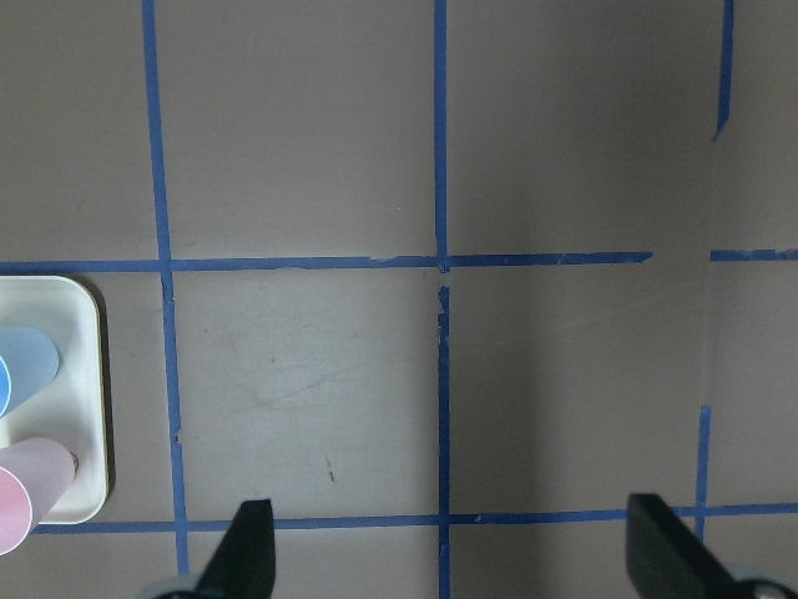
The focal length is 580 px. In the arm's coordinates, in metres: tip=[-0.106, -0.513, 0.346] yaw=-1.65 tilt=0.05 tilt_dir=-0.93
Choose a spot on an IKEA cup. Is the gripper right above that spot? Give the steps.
IKEA cup: pixel (29, 355)
Going straight down, the gripper lands at: (405, 334)
Gap right in the picture ≈ -0.303 m
Gap up in the picture ≈ -0.004 m
Picture right, in the arm's axes = (cos(yaw), sin(yaw)) = (cos(-1.65), sin(-1.65)) = (-0.079, -0.997)
Picture up, in the arm's axes = (-sin(yaw), cos(yaw)) = (0.997, -0.079)
Move = gap right × picture right + gap up × picture up = -0.303 × (-0.079, -0.997) + (-0.004) × (0.997, -0.079) = (0.020, 0.302) m
New position = tip + move = (-0.106, -0.513) + (0.020, 0.302) = (-0.086, -0.211) m
Length of the move = √(0.020² + 0.302²) = 0.303 m
Lined up (within 0.02 m)? 0.303 ≥ 0.02, so no
